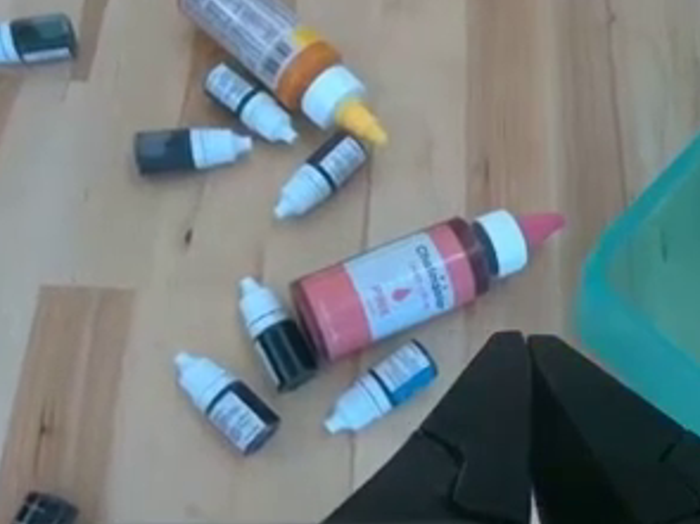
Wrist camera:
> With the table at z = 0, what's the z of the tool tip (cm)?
The tips are 21.7cm up.
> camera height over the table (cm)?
It's 32.3cm up.
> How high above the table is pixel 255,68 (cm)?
Its height is 2.2cm.
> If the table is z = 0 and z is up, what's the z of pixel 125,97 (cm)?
Its height is 0.0cm.
